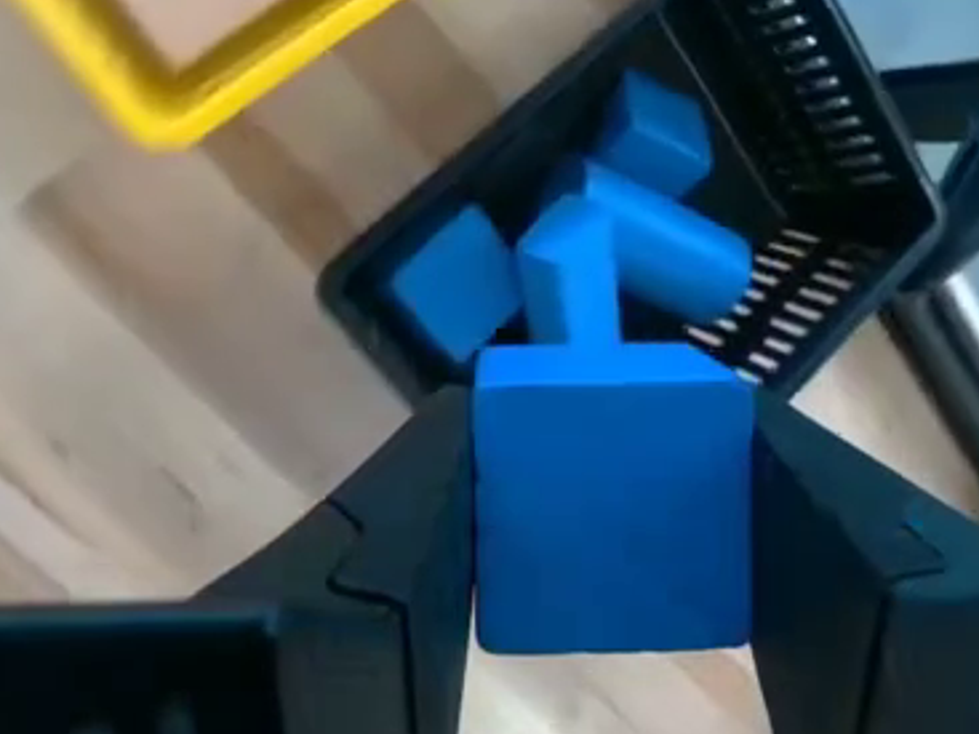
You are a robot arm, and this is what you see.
Prompt: Splitting the image down the middle, would the right piece hold less or more of the yellow bin at x=180, y=113 than the left piece?
[A] less
[B] more
Response: [A]

Prompt: If the arm reached for the image centre instead of the yellow bin at x=180, y=113, which way would it be off from the yellow bin at x=180, y=113, right or left?
[A] right
[B] left
Response: [A]

